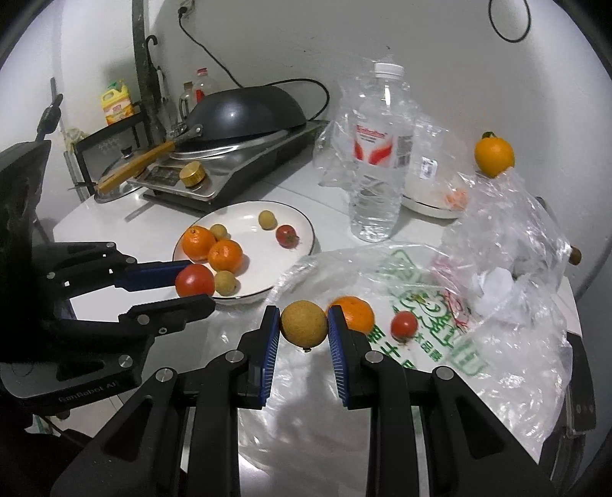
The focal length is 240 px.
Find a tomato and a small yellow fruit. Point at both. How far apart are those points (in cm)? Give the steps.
Tomato: at (196, 280), depth ≈ 13.9 cm
Small yellow fruit: at (302, 318), depth ≈ 11.1 cm
Difference in the image plane ≈ 6.9 cm
Depth difference = 13.9 - 11.1 = 2.8 cm
Total distance = √(difference in the image plane² + depth difference²) = √(6.9² + 2.8²) = 7.4 cm
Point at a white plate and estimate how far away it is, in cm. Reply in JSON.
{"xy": [266, 259], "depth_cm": 28.4}
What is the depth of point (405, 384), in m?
0.06
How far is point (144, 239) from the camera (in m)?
0.34
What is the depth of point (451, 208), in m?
0.30
